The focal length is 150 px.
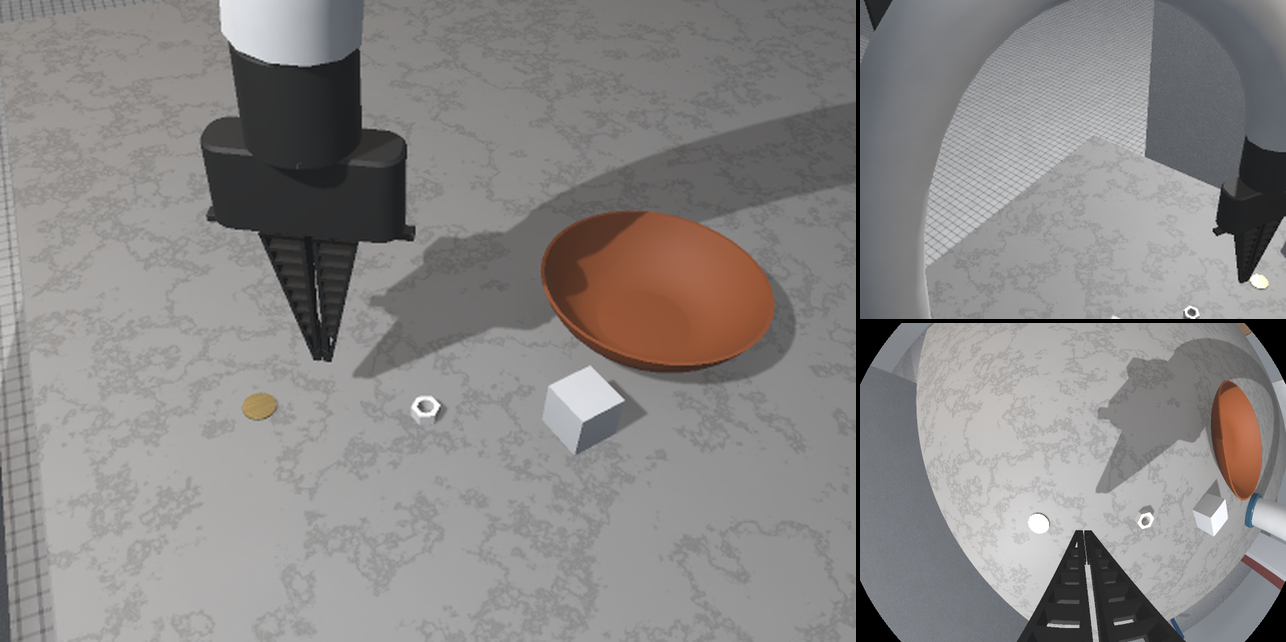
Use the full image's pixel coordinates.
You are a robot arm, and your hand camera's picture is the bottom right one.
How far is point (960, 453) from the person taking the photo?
0.507 ft

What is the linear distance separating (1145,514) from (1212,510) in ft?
0.339

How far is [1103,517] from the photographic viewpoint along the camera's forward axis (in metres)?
0.163

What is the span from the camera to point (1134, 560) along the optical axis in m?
0.171

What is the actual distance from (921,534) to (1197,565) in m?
0.672

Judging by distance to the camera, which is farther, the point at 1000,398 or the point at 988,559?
the point at 988,559

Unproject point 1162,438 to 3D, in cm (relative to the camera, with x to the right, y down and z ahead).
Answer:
(10.9, -5.4, 14.9)

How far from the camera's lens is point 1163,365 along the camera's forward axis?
13.3cm

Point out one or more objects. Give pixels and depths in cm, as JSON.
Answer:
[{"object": "coin", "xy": [1038, 523], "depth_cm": 16.3}, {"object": "bowl", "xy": [1230, 441], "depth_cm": 14.0}, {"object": "nut", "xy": [1147, 521], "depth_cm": 15.8}, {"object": "block", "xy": [1210, 513], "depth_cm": 12.5}]

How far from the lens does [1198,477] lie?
154 millimetres

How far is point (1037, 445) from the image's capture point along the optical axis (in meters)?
0.153

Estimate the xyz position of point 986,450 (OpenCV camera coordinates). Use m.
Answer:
(-0.105, -0.039, 0.154)

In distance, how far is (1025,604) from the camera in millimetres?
188

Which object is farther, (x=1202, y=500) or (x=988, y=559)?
(x=988, y=559)

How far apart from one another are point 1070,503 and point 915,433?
636 millimetres

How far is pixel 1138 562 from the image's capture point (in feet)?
0.563

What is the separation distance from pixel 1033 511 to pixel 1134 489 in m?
0.119
